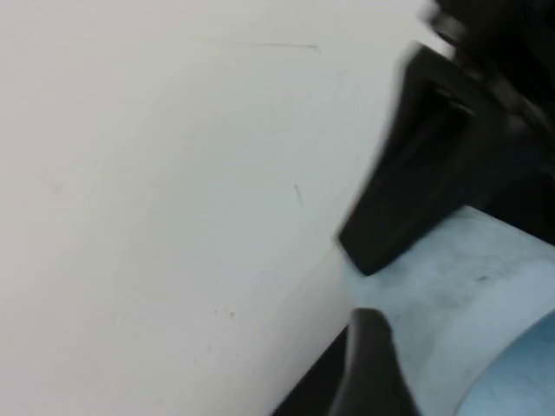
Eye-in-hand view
distance camera the spot at pixel (76, 329)
(in cm) 48.8
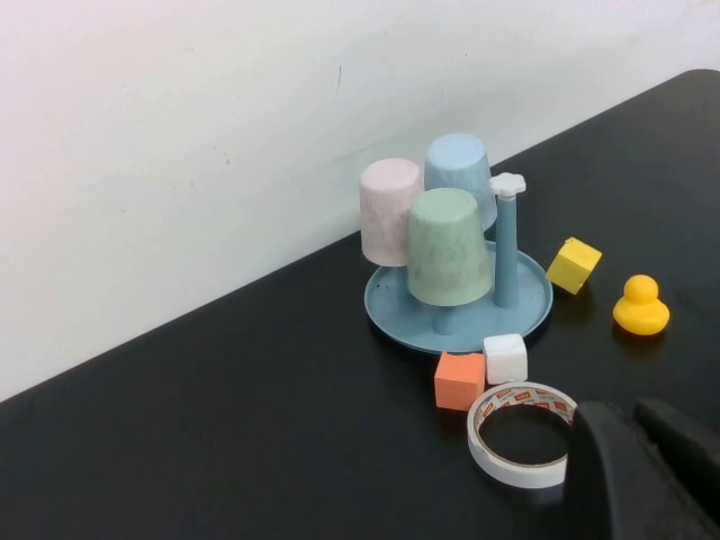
distance camera the stand at (396, 316)
(in cm) 70.2
